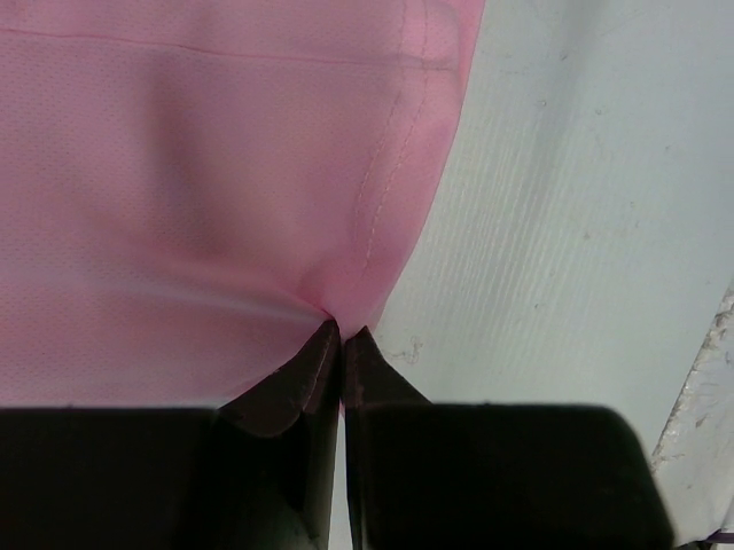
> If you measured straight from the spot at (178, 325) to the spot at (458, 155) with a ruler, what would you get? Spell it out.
eleven centimetres
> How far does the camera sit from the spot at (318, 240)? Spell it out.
fourteen centimetres
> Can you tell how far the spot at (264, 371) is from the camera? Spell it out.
fifteen centimetres
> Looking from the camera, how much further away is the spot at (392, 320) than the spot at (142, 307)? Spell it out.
three centimetres
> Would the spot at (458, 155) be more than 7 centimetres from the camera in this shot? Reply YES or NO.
YES
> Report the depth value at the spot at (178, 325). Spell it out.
fourteen centimetres
